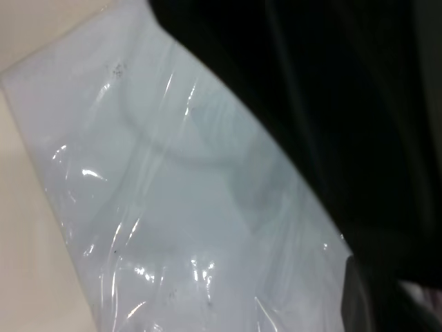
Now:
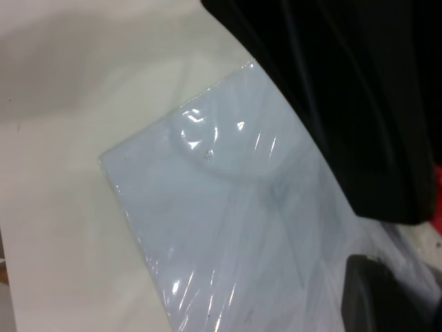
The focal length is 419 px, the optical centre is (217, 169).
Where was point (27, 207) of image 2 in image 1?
out of view
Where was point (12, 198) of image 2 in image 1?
out of view
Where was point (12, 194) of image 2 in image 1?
out of view
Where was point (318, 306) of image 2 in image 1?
[325, 306]
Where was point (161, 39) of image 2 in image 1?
out of view
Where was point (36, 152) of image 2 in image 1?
out of view
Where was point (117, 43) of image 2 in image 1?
out of view
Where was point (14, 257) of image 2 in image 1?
out of view
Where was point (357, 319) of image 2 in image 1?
on the gripper
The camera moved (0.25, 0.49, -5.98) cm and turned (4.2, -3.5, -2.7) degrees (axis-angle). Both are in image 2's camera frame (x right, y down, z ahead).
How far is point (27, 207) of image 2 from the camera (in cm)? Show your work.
In image 1: out of view, so can't triangulate
Estimated depth ≈ 37.9 cm
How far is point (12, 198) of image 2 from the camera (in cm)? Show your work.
In image 1: out of view, so can't triangulate
Estimated depth ≈ 38.5 cm
